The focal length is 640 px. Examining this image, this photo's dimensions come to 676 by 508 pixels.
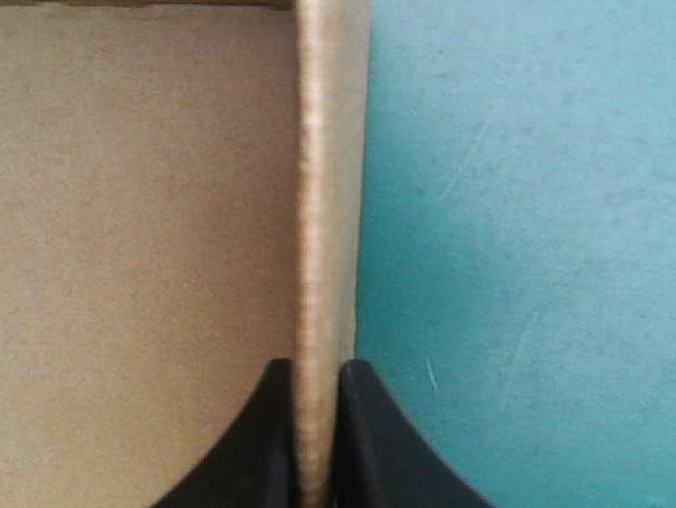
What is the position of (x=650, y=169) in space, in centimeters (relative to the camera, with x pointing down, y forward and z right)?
(-2.3, 18.0, 8.5)

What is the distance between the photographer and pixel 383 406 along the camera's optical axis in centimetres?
10.0

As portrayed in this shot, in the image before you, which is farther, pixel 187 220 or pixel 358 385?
pixel 187 220

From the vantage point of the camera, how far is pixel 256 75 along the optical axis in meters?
0.176

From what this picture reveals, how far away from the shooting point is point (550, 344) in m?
0.191

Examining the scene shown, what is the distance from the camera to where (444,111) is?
7.18 inches

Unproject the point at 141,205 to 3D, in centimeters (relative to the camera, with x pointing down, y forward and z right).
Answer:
(-1.4, 18.7, -5.8)

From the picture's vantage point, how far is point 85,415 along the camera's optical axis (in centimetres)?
20.4

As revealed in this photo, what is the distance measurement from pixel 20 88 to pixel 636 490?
0.214 metres

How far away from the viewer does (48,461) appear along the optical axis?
20.8 centimetres

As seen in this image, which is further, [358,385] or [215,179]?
[215,179]

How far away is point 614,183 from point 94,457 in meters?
0.177

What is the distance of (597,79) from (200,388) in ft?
0.476

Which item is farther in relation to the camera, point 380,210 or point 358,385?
point 380,210

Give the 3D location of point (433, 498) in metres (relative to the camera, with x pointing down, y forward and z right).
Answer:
(0.028, 0.077, 0.011)

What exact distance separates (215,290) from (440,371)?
7.1 cm

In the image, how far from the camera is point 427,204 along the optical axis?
0.187 metres

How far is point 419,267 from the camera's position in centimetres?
19.0

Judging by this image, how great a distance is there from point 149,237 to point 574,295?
0.125 metres

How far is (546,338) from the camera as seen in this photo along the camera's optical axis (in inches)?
7.52

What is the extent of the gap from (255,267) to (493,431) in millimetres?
87
